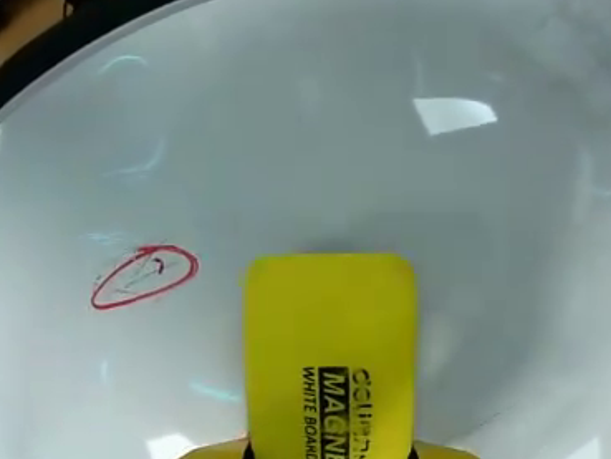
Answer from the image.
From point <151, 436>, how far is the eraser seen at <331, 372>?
86 millimetres
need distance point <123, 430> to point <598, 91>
298 millimetres
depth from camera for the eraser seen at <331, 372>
84 millimetres
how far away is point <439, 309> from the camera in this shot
116 millimetres
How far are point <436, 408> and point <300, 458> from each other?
57 millimetres
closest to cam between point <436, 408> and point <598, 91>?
Point <436, 408>
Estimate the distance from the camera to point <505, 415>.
103 millimetres
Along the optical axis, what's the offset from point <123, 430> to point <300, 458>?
-34 millimetres
